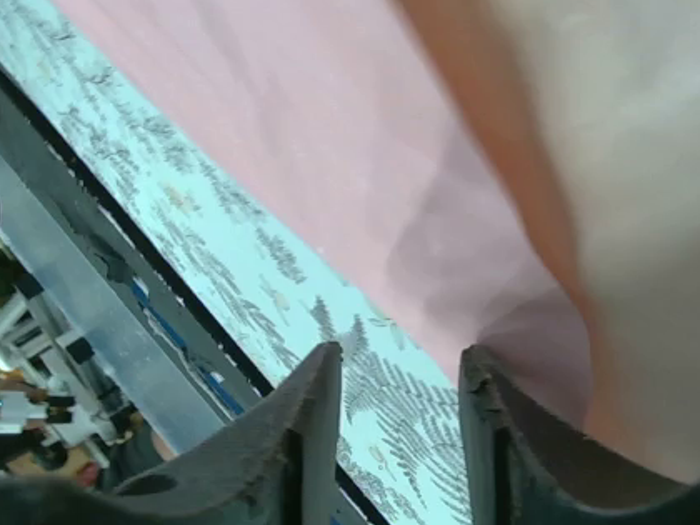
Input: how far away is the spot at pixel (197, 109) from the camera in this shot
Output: Roughly 19.7 centimeters
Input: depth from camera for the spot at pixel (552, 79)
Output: Roughly 9.4 centimeters
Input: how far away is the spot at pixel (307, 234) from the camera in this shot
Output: Roughly 18.9 centimeters
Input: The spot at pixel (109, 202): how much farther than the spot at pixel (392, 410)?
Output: Roughly 14.1 centimeters
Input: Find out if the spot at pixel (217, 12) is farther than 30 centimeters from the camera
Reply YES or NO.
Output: NO
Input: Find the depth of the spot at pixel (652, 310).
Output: Roughly 10.3 centimeters
